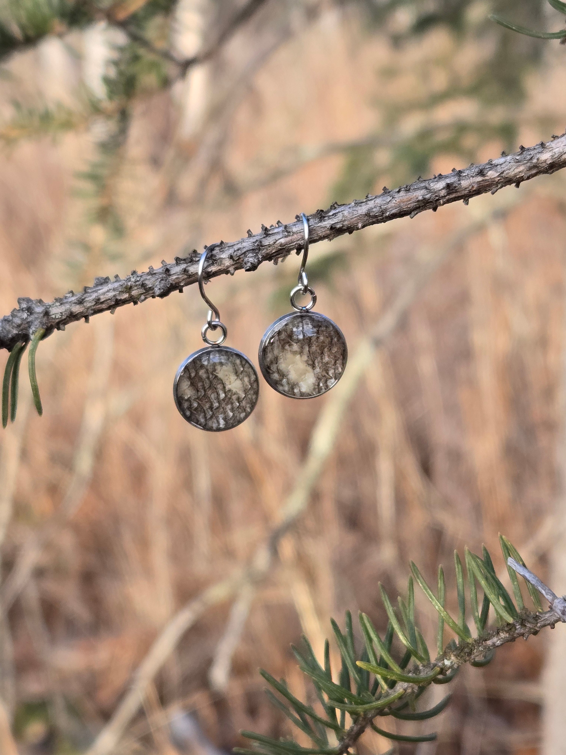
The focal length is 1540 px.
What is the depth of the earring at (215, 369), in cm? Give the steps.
Edge pixels: (215, 244), (180, 412)
Physical span ≈ 2.7 cm
Apparent span = sqrt((215 - 180)^2 + (412 - 244)^2) = 172 px
Depth = focal length * physical span / apparent span = 1540 * 2.7 / 172 = 24.2 cm
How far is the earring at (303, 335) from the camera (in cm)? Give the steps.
Edge pixels: (308, 225), (261, 371)
Physical span ≈ 2.4 cm
Apparent span = sqrt((308 - 261)^2 + (371 - 225)^2) = 153 px
Depth = focal length * physical span / apparent span = 1540 * 2.4 / 153 = 24.2 cm
